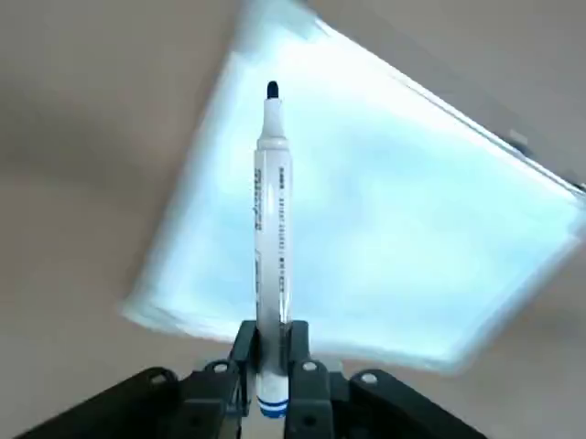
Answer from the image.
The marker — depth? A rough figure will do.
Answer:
0.14 m
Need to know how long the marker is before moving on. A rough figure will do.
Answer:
0.14 m
